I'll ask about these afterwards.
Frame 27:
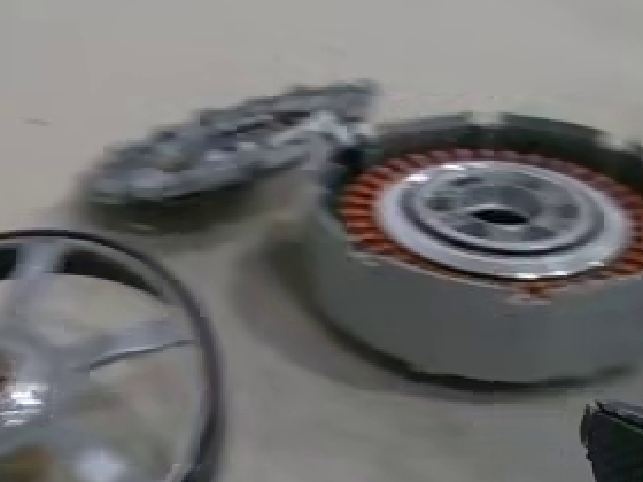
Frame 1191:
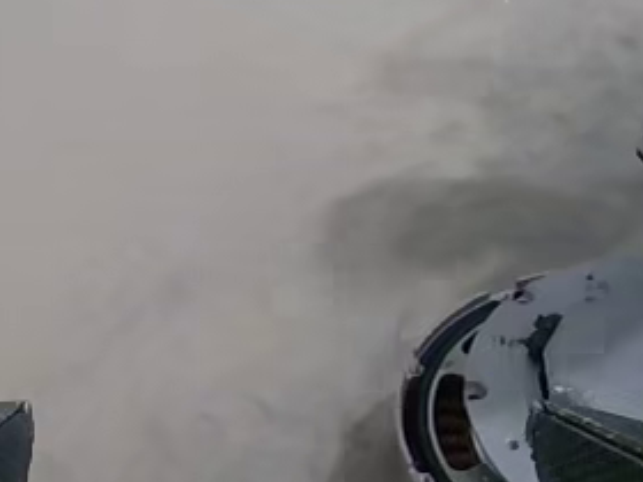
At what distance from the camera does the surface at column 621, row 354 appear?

Approximately 20.1 cm.

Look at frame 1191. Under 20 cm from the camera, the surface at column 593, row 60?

no

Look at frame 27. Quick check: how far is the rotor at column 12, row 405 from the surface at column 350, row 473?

My estimate is 6.7 cm.

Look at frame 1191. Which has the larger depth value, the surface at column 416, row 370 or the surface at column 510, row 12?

The more distant is the surface at column 510, row 12.

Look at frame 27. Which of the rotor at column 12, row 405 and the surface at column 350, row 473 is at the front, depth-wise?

Should be the rotor at column 12, row 405.

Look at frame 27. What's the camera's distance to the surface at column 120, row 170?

Close to 26.6 cm.

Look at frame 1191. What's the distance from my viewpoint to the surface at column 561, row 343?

20.6 cm, roughly.

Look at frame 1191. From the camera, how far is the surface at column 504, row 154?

Maybe 32.3 cm.

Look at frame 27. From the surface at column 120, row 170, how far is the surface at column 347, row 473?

It comes to 12.9 cm.

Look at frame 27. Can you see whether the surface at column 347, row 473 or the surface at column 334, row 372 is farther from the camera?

The surface at column 334, row 372 is farther.

